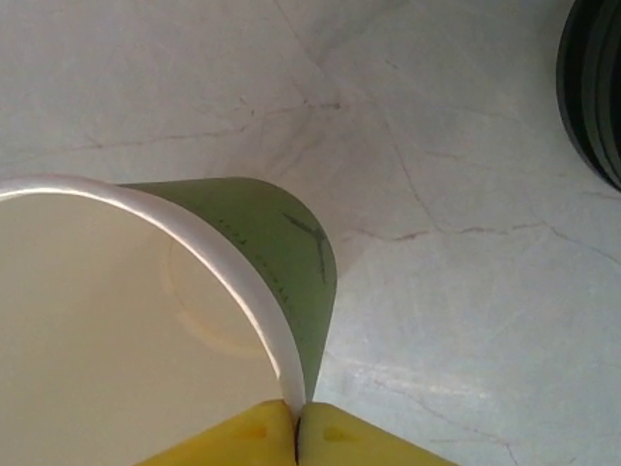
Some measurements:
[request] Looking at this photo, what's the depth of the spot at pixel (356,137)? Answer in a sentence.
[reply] The camera sees the spot at pixel (356,137) at a depth of 200 millimeters.
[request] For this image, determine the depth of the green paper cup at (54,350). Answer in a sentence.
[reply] The z-distance from the camera to the green paper cup at (54,350) is 141 millimeters.
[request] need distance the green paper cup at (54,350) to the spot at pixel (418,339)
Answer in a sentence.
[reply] In the real scene, the green paper cup at (54,350) and the spot at pixel (418,339) are separated by 129 millimeters, point to point.
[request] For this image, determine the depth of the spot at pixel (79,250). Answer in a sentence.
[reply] The camera's distance to the spot at pixel (79,250) comes out to 143 millimeters.
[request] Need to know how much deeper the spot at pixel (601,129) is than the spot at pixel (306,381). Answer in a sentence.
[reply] Taking the spot at pixel (306,381) as the reference, the spot at pixel (601,129) is farther away by 51 millimeters.
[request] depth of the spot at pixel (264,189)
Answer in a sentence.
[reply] The depth of the spot at pixel (264,189) is 188 millimeters.
